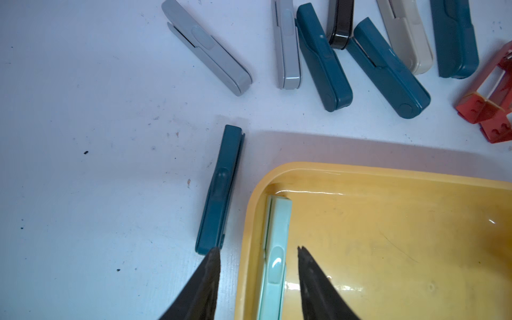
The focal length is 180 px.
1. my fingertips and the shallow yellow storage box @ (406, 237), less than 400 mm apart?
yes
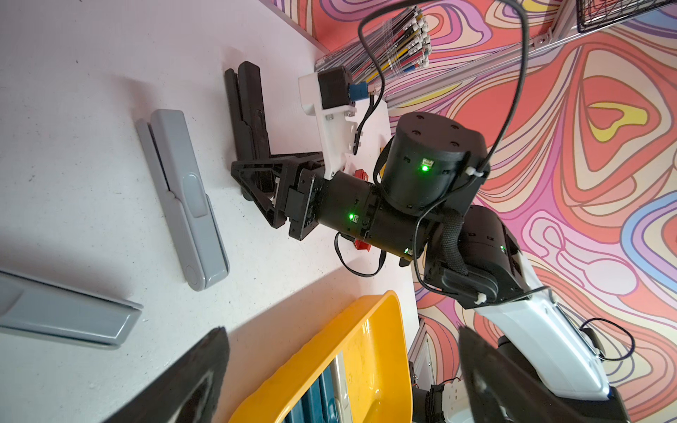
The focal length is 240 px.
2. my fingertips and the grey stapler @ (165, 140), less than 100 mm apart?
no
